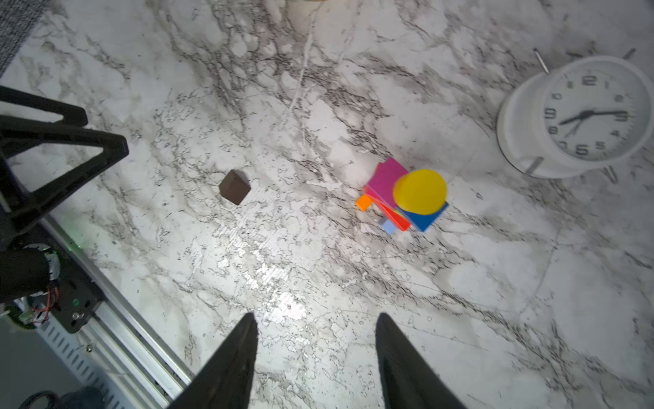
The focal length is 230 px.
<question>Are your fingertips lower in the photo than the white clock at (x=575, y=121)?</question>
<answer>yes</answer>
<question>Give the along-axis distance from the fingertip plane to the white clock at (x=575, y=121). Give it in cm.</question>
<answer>17.3 centimetres</answer>
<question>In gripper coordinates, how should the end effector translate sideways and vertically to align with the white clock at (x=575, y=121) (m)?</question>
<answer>0.263 metres to the right, 0.048 metres up</answer>
